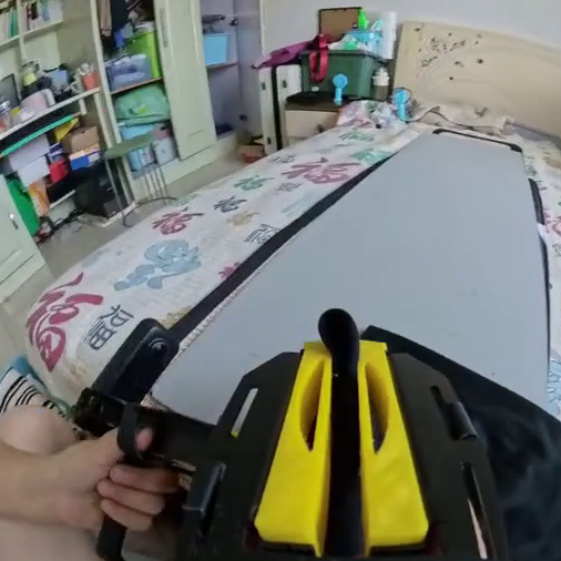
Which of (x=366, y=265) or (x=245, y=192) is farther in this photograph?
(x=245, y=192)

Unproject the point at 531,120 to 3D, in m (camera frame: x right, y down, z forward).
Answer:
(2.049, -1.574, 2.015)

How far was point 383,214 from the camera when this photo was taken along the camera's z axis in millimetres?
884

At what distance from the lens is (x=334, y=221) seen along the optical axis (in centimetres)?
87.3

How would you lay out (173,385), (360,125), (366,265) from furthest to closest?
(360,125)
(366,265)
(173,385)

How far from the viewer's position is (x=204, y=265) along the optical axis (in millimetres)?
799

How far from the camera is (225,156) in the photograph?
3.903 meters

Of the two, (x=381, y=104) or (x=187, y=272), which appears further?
(x=381, y=104)

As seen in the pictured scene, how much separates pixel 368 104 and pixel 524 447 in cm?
269.1

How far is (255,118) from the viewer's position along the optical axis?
3748 mm

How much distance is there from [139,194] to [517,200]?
3368 mm

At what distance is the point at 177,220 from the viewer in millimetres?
1053

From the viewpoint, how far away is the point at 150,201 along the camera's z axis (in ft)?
10.575

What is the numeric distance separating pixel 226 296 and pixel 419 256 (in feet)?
1.489

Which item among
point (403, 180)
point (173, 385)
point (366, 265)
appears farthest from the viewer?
point (403, 180)

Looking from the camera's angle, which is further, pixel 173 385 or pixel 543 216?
pixel 543 216

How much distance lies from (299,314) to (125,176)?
3.126m

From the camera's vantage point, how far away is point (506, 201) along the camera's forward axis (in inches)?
37.40

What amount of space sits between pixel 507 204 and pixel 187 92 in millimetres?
3435

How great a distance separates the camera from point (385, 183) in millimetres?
1087

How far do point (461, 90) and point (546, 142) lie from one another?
34.32 inches

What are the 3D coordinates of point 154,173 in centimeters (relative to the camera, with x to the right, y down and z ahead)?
(-140.9, -120.8, 335.6)

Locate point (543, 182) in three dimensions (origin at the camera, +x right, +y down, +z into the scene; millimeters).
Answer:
(1246, -575, 1167)
